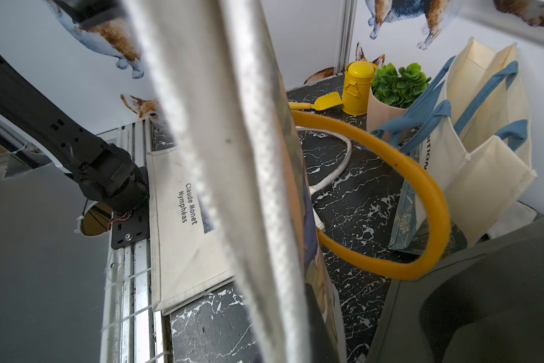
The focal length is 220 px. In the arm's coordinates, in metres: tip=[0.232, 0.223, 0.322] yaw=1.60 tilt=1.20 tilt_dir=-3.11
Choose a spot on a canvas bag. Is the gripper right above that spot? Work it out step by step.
Canvas bag: at (479, 167)
Going straight down, the gripper lands at: (305, 358)
Offset right in the picture ≈ 0.210 m
Offset up in the picture ≈ 0.155 m
Picture right, in the arm's axes = (cos(yaw), sin(yaw)) = (cos(1.60), sin(1.60)) = (-0.029, 1.000)
Picture up, in the arm's axes = (-sin(yaw), cos(yaw)) = (-1.000, -0.029)
Move = offset right × picture right + offset up × picture up = 0.210 × (-0.029, 1.000) + 0.155 × (-1.000, -0.029) = (-0.161, 0.206) m
Target = tip + move = (0.232, 0.223) + (-0.161, 0.206) = (0.071, 0.429) m
Distance to move = √((-0.161)² + 0.206²) = 0.261 m
Lined up (within 0.02 m)? 0.261 ≥ 0.02, so no
